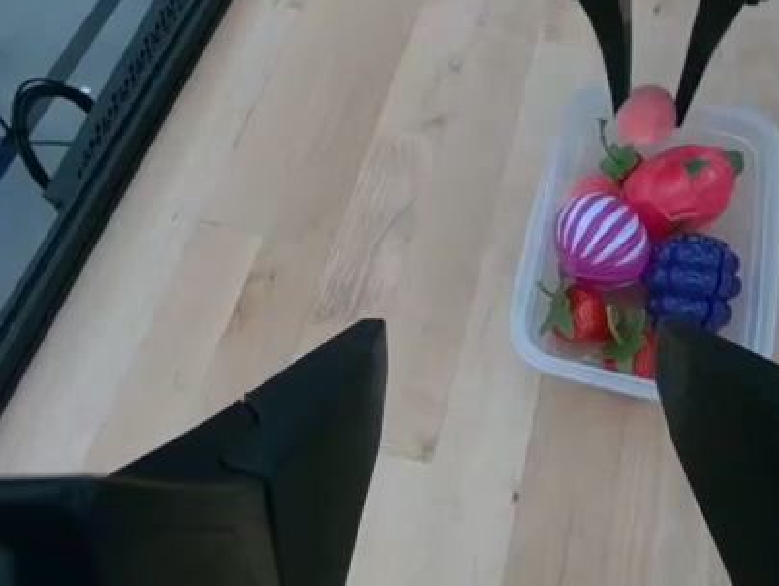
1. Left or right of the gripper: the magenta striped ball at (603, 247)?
right
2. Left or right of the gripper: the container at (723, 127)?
right
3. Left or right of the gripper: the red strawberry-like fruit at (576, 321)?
right
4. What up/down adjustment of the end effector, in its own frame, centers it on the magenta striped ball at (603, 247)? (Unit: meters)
0.057 down
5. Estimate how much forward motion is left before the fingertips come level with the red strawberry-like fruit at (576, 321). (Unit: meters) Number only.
0.198
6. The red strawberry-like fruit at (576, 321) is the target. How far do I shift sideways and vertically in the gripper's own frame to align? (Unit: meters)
0.046 to the right; 0.094 down
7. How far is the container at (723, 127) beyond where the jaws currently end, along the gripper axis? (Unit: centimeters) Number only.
26.1
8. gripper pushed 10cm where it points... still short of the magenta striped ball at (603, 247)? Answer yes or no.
yes
